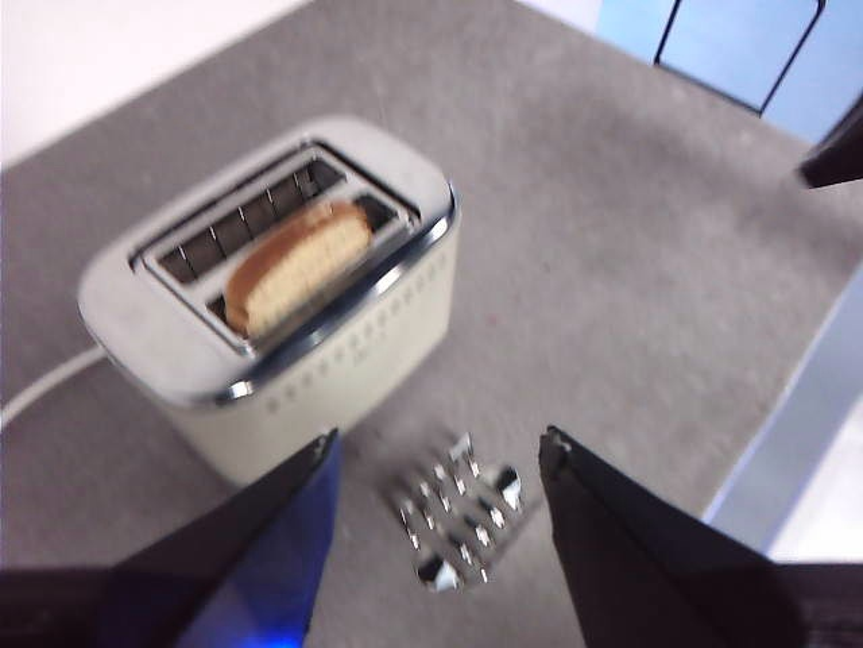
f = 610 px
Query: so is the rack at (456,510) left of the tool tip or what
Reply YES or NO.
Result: NO.
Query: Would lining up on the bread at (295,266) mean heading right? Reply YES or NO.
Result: NO.
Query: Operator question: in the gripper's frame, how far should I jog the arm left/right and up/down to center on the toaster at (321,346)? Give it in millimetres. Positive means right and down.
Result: (-76, 76)
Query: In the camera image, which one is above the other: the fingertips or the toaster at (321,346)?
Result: The toaster at (321,346).
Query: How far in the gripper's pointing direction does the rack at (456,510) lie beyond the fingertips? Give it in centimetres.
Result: 30.6
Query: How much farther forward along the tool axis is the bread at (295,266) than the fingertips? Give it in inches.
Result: 9.4
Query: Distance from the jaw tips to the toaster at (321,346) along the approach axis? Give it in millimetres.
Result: 242
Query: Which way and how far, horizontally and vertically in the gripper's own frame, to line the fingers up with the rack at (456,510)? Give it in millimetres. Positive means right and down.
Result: (12, 250)
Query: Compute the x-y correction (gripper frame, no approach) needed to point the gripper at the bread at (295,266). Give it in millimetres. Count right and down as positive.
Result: (-86, 23)
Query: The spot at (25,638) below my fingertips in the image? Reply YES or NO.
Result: YES.
